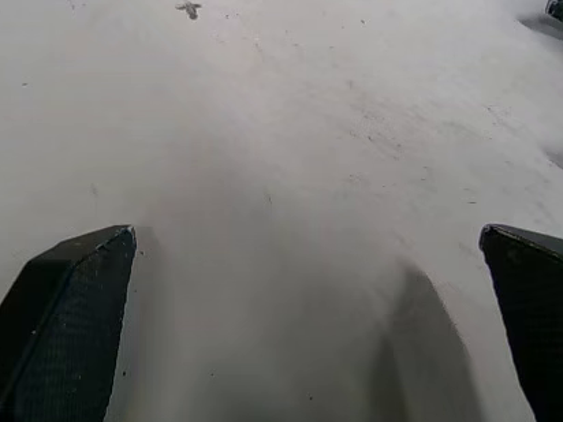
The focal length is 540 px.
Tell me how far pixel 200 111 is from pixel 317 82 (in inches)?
1.40

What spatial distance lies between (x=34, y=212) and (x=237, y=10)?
8.8cm

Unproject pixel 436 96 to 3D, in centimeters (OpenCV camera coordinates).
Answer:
(4.4, -3.3, 15.5)

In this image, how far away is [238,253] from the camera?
11.0cm

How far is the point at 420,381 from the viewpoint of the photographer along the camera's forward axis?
0.100 meters

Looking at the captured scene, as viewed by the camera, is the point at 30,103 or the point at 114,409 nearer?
the point at 114,409

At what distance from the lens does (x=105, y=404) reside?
8.5 cm

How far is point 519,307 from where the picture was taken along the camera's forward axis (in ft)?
0.287

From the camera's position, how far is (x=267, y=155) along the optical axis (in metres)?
0.127

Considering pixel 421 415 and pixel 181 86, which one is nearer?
pixel 421 415

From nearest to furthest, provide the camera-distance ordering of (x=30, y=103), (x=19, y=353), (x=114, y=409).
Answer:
(x=19, y=353) < (x=114, y=409) < (x=30, y=103)

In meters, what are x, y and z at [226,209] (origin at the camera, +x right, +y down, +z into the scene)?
(-0.012, 0.000, 0.115)

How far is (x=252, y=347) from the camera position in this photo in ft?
0.322

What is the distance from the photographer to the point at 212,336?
0.321 ft

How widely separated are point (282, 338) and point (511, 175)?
79 mm

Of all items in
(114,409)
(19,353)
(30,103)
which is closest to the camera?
(19,353)

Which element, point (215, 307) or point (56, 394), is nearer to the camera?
point (56, 394)

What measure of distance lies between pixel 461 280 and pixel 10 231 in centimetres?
9.2

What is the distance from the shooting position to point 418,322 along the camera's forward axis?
0.108 m

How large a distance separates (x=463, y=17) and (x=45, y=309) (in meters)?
0.172

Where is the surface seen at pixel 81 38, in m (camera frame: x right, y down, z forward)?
(-0.052, -0.045, 0.136)

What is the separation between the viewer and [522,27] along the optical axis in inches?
7.52
